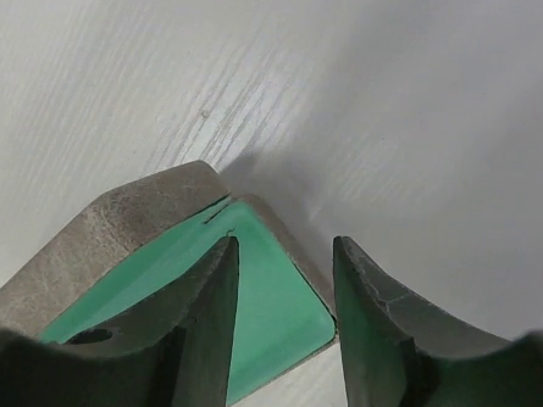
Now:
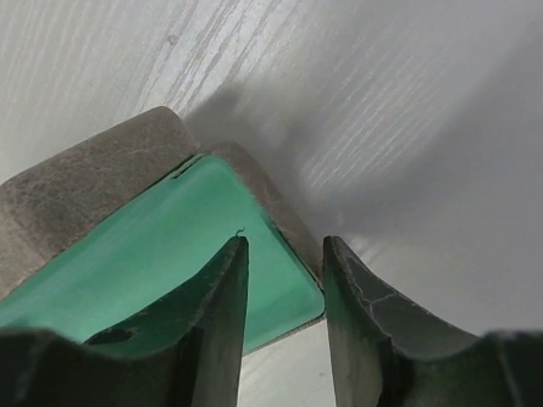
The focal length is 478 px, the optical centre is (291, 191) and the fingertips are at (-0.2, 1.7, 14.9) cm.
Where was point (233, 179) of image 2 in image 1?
[255, 221]
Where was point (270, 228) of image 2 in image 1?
[286, 262]
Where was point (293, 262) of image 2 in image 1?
[306, 292]
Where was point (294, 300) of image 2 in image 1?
[307, 330]
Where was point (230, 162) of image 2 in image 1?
[253, 207]
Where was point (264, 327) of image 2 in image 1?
[280, 359]
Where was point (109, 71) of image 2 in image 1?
[150, 140]
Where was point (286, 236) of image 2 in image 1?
[299, 268]
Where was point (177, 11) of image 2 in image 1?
[210, 92]
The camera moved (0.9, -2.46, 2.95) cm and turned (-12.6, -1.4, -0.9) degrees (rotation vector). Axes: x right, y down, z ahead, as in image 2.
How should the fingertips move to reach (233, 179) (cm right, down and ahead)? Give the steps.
Same point in image 1: (255, 221)
Lens distortion: small
Without the rotation = (255, 221) rotated by (12.6, 1.4, 0.9) degrees = (267, 115)
Parallax in y = 115 − 179 = -64 px
Pixels from centre = 115 − 191 = -76 px
Depth = (focal length × move down − pixels from centre × move ahead) / parallax = (478 × (-2.46) − (-76) × 2.95) / (-64) = (-1175.88 − (-224.2)) / (-64) = -951.68 / (-64) = 14.9 cm
Right of the camera = (x − centre x) × depth / focal length = (233 − 291) × 14.9 / 478 = -1.8 cm
Down from the camera = (y − centre y) × depth / focal length = (179 − 191) × 14.9 / 478 = -0.4 cm
Offset = (right, down, depth) − fingertips = (-1.8, -0.4, 14.9) − (-0.2, 1.7, 14.9) = (-1.6, -2.1, 0.0) cm
Between the fingers? no
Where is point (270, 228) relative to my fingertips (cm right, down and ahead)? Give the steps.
Same point in image 1: (286, 262)
Lens distortion: small
Without the rotation = (286, 262) rotated by (12.6, 1.4, 0.9) degrees = (297, 156)
Parallax in y = 156 − 228 = -72 px
Pixels from centre = 156 − 191 = -35 px
Depth = (focal length × move down − pixels from centre × move ahead) / parallax = (478 × (-2.46) − (-35) × 2.95) / (-72) = (-1175.88 − (-103.25)) / (-72) = -1072.63 / (-72) = 14.9 cm
Right of the camera = (x − centre x) × depth / focal length = (270 − 291) × 14.9 / 478 = -0.7 cm
Down from the camera = (y − centre y) × depth / focal length = (228 − 191) × 14.9 / 478 = 1.2 cm
Offset = (right, down, depth) − fingertips = (-0.7, 1.2, 14.9) − (-0.2, 1.7, 14.9) = (-0.5, -0.5, 0.0) cm
Between the fingers? yes
